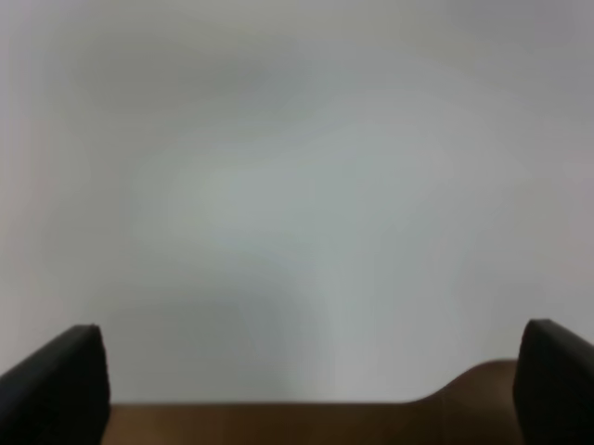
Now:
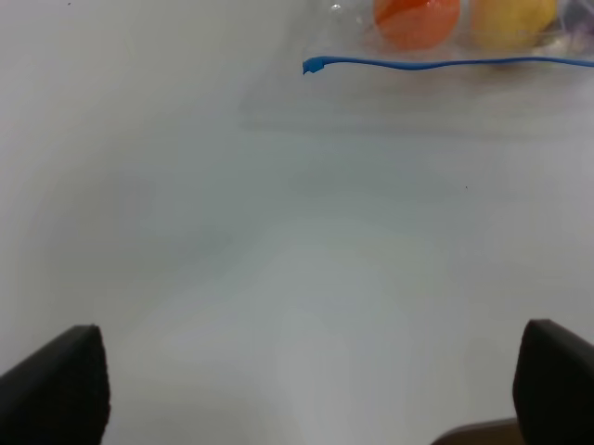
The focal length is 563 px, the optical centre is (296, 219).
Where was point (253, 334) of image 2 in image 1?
[297, 234]
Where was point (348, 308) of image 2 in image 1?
[405, 221]
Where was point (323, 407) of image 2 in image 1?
[361, 321]
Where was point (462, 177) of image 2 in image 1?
[571, 81]
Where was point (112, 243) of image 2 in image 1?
[148, 108]
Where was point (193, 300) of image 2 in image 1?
[234, 188]
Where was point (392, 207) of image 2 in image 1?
[478, 108]
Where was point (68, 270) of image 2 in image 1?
[98, 133]
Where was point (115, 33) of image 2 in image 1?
out of view
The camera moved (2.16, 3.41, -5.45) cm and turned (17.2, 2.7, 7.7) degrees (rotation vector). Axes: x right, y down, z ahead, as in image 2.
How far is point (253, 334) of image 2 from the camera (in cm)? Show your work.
Same point in image 1: (297, 234)
Lens distortion: small
Without the rotation = (297, 234) rotated by (-17.2, -2.7, -7.7) degrees = (284, 411)
Parallax in y = 411 - 334 = 77 px
Pixels from centre = 411 - 219 = 192 px
Depth = (focal length * move down - pixels from centre * move ahead) / parallax = (563 * 3.41 - 192 * (-5.45)) / 77 = (1919.83 - (-1046.4)) / 77 = 2966.23 / 77 = 38.5 cm
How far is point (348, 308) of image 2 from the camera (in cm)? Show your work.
Same point in image 1: (405, 221)
Lens distortion: small
Without the rotation = (405, 221) rotated by (-17.2, -2.7, -7.7) degrees = (393, 380)
Parallax in y = 380 - 308 = 72 px
Pixels from centre = 380 - 219 = 161 px
Depth = (focal length * move down - pixels from centre * move ahead) / parallax = (563 * 3.41 - 161 * (-5.45)) / 72 = (1919.83 - (-877.45)) / 72 = 2797.28 / 72 = 38.9 cm
